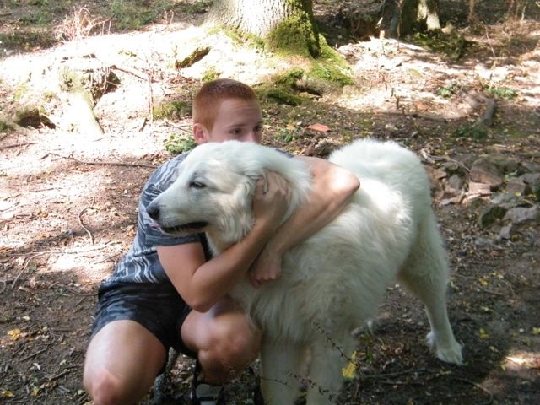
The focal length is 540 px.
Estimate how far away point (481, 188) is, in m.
4.805
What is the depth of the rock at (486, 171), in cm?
494.5
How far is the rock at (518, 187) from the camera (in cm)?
475.8
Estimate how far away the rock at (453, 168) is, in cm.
509.0
